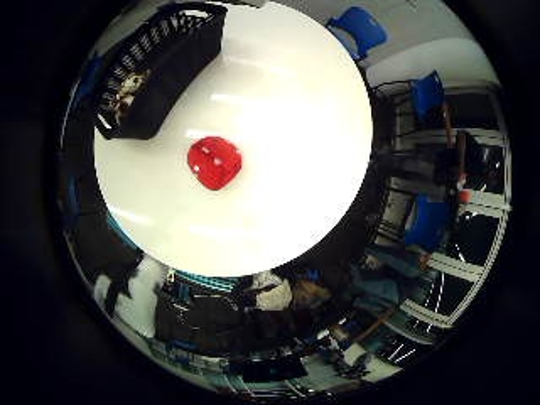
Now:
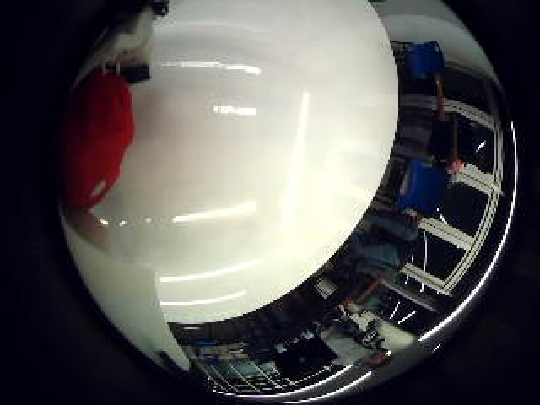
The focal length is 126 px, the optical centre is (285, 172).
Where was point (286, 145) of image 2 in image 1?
[270, 174]
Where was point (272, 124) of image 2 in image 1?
[266, 166]
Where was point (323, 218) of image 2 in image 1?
[290, 213]
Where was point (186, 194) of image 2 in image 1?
[235, 183]
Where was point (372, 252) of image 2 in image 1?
[371, 287]
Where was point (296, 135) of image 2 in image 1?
[274, 171]
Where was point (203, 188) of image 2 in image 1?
[241, 182]
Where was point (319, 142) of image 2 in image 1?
[286, 174]
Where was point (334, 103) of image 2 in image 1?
[295, 158]
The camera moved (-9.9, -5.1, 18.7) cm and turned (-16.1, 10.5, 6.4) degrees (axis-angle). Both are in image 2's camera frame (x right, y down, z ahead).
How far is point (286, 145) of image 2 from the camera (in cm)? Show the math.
Same point in image 1: (270, 174)
Lens distortion: small
Corrected for the turn = (270, 174) rotated by (16.1, -10.5, -6.4) degrees = (243, 140)
Disparity in x = 243 - 286 = -43 px
Pixels from centre = 243 - 285 = -42 px
Depth = (focal length · move right - pixels from centre · move ahead) / disparity = (126 · (-9.9) - (-42) · 18.7) / (-43) = (-1247.4 - (-785.4)) / (-43) = -462 / (-43) = 10.7 cm
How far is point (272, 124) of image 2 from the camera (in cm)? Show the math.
Same point in image 1: (266, 166)
Lens distortion: small
Corrected for the turn = (266, 166) rotated by (16.1, -10.5, -6.4) degrees = (237, 132)
Disparity in x = 237 - 272 = -35 px
Pixels from centre = 237 - 285 = -48 px
Depth = (focal length · move right - pixels from centre · move ahead) / disparity = (126 · (-9.9) - (-48) · 18.7) / (-35) = (-1247.4 - (-897.6)) / (-35) = -349.8 / (-35) = 10.0 cm
